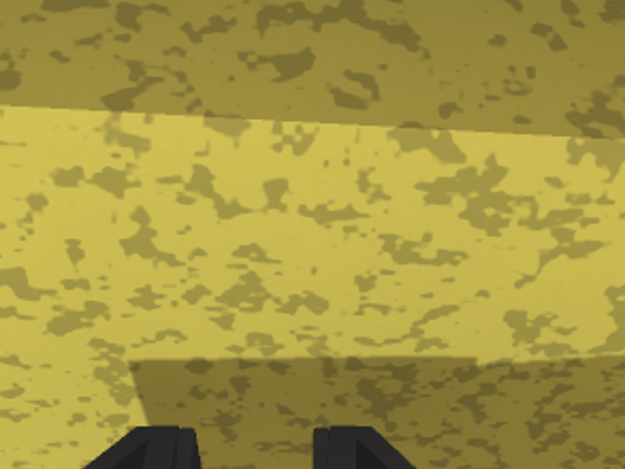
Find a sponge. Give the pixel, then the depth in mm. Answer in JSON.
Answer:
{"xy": [182, 184], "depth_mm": 103}

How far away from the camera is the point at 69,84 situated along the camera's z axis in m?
0.101

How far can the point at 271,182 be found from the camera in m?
0.103

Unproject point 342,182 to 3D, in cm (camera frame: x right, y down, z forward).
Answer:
(0.3, -0.5, 10.3)

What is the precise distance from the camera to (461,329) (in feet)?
0.396

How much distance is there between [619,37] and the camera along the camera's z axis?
111 mm

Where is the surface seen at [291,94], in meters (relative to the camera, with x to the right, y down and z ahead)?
(-0.002, -0.013, 0.102)

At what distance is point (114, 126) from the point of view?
0.325 feet

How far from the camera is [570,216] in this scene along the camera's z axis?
0.349ft

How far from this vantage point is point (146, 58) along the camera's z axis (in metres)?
0.104

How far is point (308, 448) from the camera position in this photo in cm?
14.0
